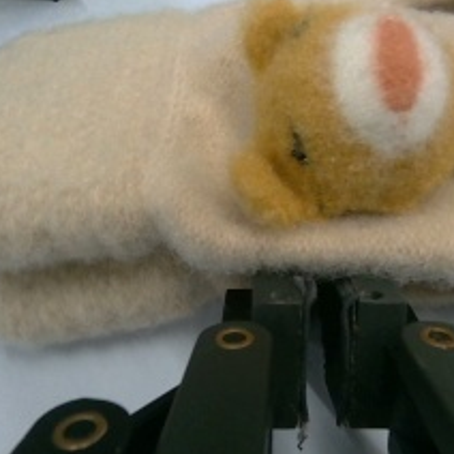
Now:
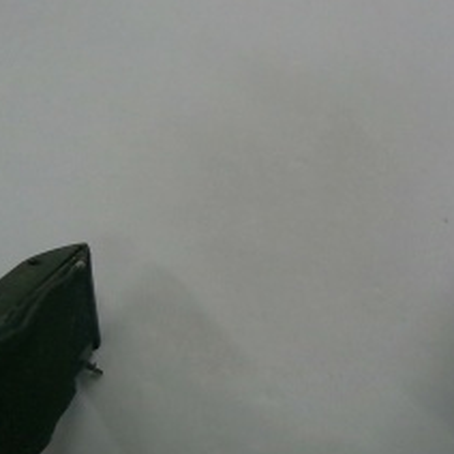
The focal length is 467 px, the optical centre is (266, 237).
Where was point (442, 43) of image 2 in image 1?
out of view
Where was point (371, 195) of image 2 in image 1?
out of view
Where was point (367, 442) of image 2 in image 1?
out of view
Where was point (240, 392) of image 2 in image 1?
out of view
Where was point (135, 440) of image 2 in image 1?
out of view
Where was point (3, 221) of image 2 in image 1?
out of view
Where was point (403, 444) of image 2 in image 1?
out of view
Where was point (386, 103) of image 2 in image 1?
out of view
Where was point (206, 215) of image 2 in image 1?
out of view
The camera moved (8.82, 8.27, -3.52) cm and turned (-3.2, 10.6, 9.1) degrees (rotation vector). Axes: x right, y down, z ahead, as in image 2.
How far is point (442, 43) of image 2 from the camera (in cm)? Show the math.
Match in image 1: out of view, so can't triangulate
Depth ≈ 14.5 cm
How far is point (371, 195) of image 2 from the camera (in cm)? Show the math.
Match in image 1: out of view, so can't triangulate
Depth ≈ 12.1 cm
